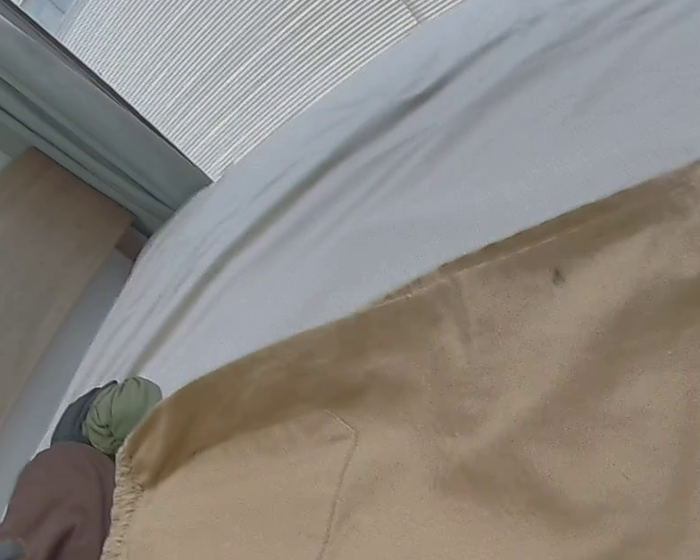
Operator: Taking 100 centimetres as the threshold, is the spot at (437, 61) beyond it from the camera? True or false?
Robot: false
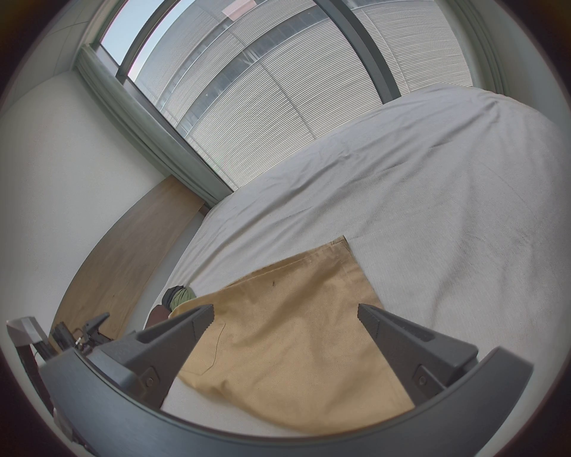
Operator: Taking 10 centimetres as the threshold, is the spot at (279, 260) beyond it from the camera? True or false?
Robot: true
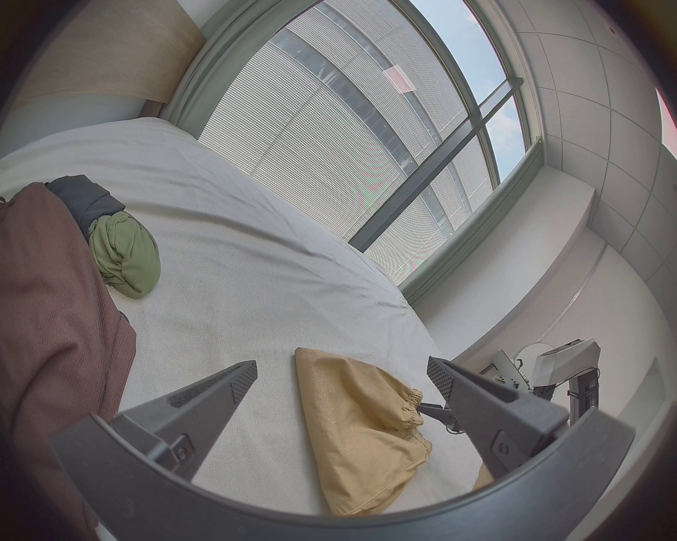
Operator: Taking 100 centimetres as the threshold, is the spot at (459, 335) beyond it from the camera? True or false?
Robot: true
